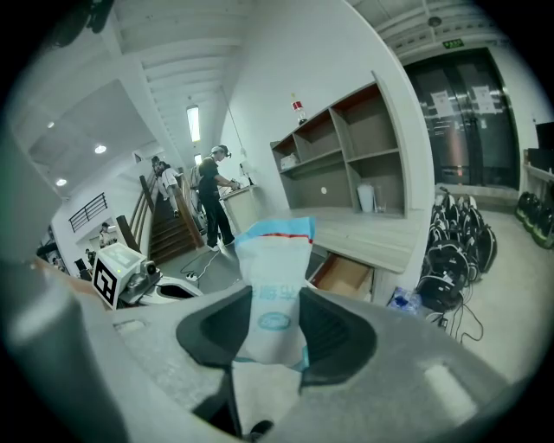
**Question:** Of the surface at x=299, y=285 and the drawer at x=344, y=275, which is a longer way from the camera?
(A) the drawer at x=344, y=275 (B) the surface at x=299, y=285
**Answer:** (A) the drawer at x=344, y=275

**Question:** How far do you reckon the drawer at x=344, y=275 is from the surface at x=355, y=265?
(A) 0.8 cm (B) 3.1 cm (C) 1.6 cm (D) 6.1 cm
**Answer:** (D) 6.1 cm

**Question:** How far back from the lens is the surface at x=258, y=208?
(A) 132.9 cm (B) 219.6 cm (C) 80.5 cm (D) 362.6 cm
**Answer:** (B) 219.6 cm

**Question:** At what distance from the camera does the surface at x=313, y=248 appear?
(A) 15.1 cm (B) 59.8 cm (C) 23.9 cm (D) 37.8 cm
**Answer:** (B) 59.8 cm

